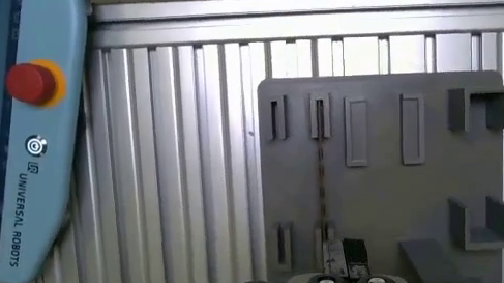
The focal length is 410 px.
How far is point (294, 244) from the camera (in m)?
0.356
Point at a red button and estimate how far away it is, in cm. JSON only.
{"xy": [31, 82], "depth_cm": 29.4}
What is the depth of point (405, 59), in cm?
34.7
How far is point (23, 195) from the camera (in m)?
0.324
